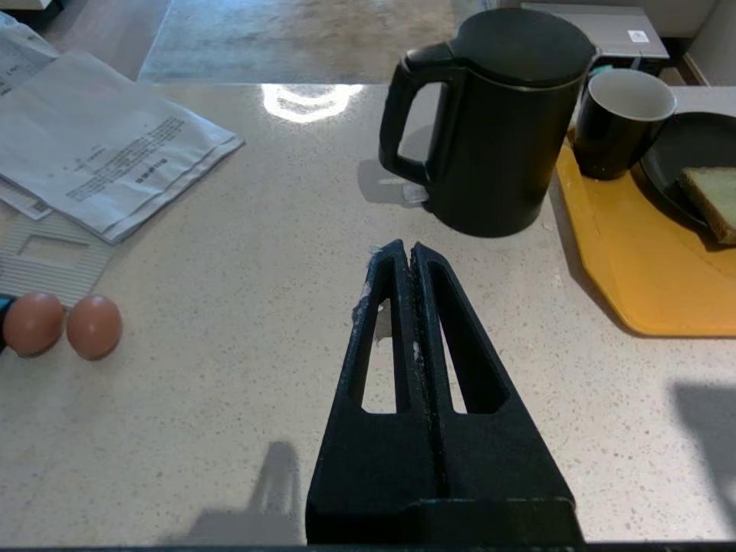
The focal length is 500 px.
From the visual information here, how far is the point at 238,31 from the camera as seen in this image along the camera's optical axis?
2454 millimetres

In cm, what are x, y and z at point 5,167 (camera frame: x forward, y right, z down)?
(60.8, -45.2, -13.5)

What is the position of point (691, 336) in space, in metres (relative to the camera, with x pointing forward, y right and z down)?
(0.478, 0.311, 0.058)

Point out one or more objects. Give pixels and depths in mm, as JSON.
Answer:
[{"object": "kettle", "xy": [499, 122], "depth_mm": 439}, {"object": "table", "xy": [238, 231], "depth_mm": 556}]

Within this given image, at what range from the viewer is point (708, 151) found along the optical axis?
60.8 cm

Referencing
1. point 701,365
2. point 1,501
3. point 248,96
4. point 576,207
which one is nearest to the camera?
point 1,501

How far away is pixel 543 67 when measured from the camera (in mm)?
416

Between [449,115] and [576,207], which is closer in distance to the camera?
[449,115]

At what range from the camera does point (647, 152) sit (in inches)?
23.79

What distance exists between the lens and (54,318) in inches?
18.33

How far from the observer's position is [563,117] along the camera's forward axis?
445mm

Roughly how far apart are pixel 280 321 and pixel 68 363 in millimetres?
203

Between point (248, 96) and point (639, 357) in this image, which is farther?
point (248, 96)

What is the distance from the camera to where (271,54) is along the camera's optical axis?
233.8cm

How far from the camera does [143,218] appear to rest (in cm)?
55.4

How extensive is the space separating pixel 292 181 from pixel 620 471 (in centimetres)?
45.4

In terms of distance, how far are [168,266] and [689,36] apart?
259.8cm

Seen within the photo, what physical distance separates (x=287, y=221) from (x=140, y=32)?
8.005 ft
